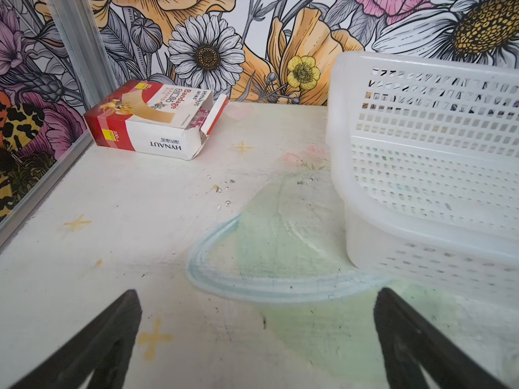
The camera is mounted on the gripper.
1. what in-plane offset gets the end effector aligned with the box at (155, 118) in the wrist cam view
left by 13.0 cm, up by 0.6 cm
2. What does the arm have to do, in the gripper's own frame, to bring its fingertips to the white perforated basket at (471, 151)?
right by 29.0 cm, down by 4.1 cm, forward by 24.2 cm
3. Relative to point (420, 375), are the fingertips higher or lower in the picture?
higher
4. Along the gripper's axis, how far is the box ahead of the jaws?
22.9 cm
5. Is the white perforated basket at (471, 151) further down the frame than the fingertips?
no
